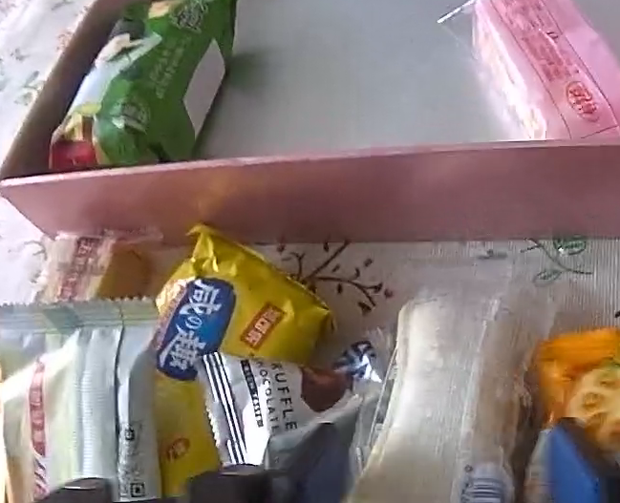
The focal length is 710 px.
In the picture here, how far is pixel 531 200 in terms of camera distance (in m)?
0.19

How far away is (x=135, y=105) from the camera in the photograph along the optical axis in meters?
0.24

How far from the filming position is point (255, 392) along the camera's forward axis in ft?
0.61

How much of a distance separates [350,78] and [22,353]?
0.16 m

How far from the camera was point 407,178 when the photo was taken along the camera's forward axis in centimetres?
19.6

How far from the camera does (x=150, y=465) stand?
0.18 meters

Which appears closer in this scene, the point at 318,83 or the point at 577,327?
the point at 577,327

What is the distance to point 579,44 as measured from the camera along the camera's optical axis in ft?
0.69

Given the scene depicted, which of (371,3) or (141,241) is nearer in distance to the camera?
(141,241)

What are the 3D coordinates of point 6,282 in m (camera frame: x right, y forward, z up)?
(-0.131, 0.286, -0.012)

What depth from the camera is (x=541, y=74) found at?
0.688 ft

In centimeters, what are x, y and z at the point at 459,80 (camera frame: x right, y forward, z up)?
(5.4, 25.5, 6.4)

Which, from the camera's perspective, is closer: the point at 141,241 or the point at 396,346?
the point at 396,346

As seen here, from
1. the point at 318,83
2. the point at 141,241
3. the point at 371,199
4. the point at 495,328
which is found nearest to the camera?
the point at 495,328

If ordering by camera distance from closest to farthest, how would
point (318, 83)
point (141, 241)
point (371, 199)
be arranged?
point (371, 199), point (141, 241), point (318, 83)

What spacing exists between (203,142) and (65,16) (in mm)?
188

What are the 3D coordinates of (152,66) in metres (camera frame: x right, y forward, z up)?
(-0.060, 0.254, 0.067)

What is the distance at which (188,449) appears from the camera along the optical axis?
0.19 metres

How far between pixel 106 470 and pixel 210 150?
0.455ft

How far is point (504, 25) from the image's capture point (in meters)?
0.23

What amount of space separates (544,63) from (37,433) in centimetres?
19.1

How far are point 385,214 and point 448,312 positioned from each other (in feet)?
0.12
